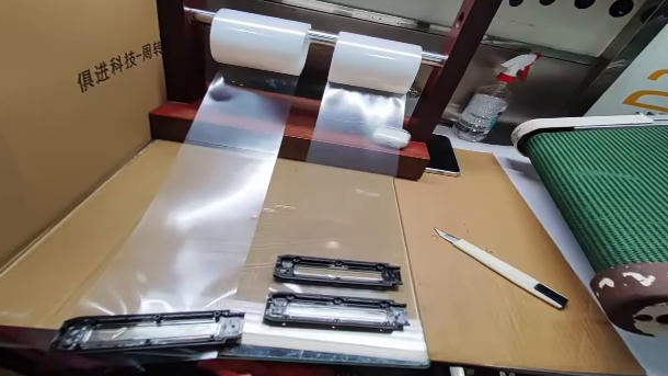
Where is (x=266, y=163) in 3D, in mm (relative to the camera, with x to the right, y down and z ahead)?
(-84, -43, 431)

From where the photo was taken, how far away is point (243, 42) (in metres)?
0.40

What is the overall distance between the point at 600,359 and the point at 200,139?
510 millimetres

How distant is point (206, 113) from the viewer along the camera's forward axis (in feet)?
1.44

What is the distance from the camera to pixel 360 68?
41.1 centimetres

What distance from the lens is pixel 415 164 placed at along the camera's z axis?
497mm

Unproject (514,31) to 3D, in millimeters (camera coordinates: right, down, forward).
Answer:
(330, -375, 545)

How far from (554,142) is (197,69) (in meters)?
0.56

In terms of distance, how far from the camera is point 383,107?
441mm

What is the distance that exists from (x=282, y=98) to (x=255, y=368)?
38.8 cm

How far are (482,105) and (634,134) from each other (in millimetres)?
247

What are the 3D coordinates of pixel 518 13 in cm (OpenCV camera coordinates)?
(32.5, -40.3, 51.7)

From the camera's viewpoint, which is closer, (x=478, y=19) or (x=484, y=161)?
(x=478, y=19)

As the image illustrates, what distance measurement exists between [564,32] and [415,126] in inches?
14.96

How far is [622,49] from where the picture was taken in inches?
20.70

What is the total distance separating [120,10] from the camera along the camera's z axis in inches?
12.40

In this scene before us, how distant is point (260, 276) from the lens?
13.63 inches

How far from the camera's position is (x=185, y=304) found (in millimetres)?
319

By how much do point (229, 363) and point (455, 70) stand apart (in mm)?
461
